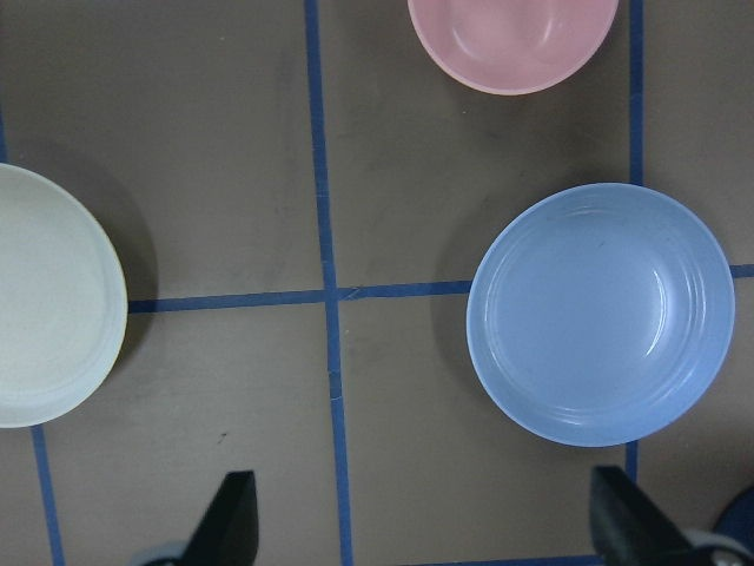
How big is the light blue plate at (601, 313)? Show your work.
Physical size ≈ 20.0 cm
Opposite edges: (505, 410), (697, 218)
Size in pixels = sqrt((697 - 505)^2 + (410 - 218)^2) = 272 px
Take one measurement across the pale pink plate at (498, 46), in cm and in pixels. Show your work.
Physical size ≈ 11.2 cm
Opposite edges: (424, 47), (597, 47)
Size in pixels = 597 - 424 = 173 px
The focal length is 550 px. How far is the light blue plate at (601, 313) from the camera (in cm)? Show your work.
Depth = focal length * physical size / size in pixels = 550 * 20.0 / 272 = 40.4 cm
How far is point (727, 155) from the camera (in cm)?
41.4
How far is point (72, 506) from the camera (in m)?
0.456
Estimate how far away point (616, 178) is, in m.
0.417
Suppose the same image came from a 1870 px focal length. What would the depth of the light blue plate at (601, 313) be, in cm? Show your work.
Depth = focal length * physical size / size in pixels = 1870 * 20.0 / 272 = 137.5 cm
